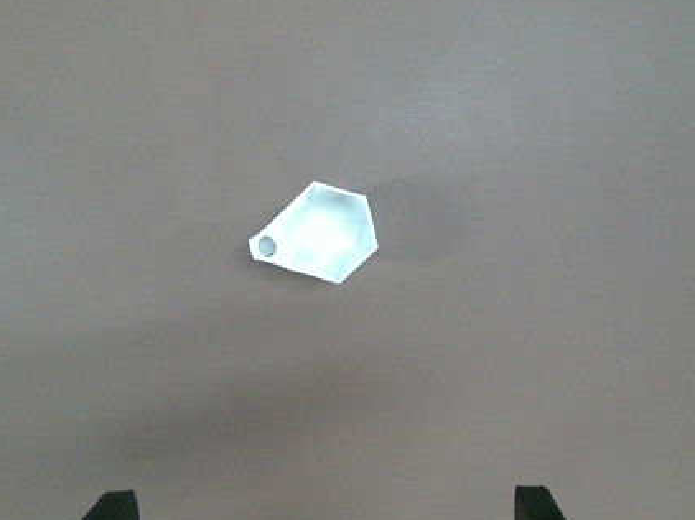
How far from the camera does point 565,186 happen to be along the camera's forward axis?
617 millimetres

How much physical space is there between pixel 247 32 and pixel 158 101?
0.11 metres

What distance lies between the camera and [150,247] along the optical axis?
647mm

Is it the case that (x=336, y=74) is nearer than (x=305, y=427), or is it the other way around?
(x=336, y=74)

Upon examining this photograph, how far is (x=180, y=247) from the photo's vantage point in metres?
0.65

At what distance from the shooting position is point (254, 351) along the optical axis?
65.4 cm

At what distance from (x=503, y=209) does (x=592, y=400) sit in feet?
0.71

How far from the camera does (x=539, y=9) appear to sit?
598 millimetres

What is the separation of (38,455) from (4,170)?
29.9 centimetres

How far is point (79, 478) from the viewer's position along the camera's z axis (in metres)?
0.68

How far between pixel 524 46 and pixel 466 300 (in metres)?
0.25

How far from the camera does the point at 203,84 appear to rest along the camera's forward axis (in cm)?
62.5

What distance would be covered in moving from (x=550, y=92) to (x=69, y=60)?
0.47 m

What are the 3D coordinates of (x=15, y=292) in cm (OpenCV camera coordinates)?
(-33.9, 3.3, 66.0)

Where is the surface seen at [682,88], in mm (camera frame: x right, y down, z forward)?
(322, -165, 599)

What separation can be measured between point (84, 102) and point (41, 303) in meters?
0.21

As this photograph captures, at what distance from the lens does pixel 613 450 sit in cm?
64.4

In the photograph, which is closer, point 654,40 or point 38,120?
point 654,40

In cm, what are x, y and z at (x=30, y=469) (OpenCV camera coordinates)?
(-33.7, 22.4, 68.2)

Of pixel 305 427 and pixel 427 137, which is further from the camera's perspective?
pixel 305 427

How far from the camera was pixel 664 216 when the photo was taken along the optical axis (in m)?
0.61
